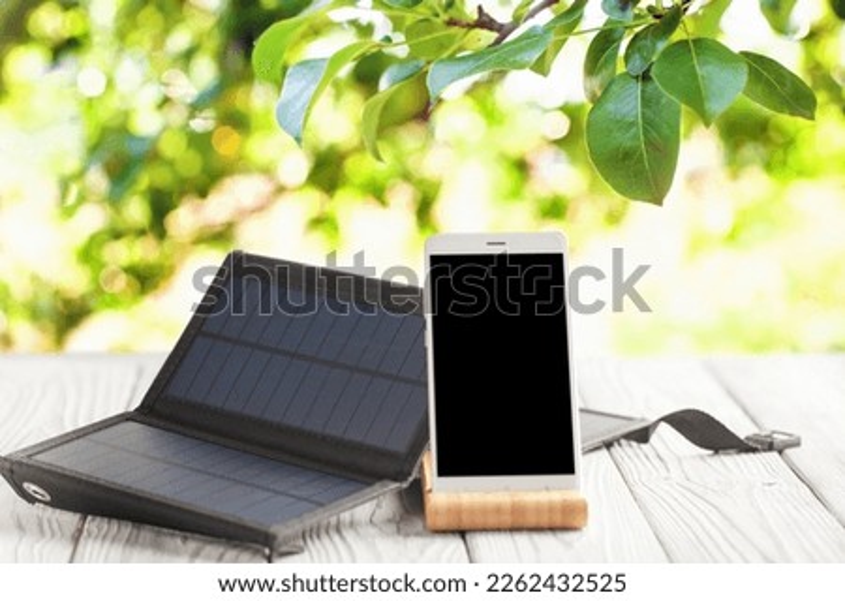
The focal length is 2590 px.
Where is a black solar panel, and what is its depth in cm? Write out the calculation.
Location: (260, 408)
Opposite edges: (53, 502), (421, 333)
Apparent size = sqrt((421 - 53)**2 + (502 - 333)**2) = 405 px
Actual size ~ 21.8 cm
Distance = focal length * actual size / apparent size = 2590 * 21.8 / 405 = 139.4 cm
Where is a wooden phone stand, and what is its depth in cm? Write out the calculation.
Location: (500, 508)
Opposite edges: (425, 502), (586, 513)
Apparent size = sqrt((586 - 425)**2 + (513 - 502)**2) = 161 px
Actual size ~ 8.3 cm
Distance = focal length * actual size / apparent size = 2590 * 8.3 / 161 = 133.5 cm
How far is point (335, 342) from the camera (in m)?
1.41
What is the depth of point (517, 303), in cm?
135.4
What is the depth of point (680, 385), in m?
1.68
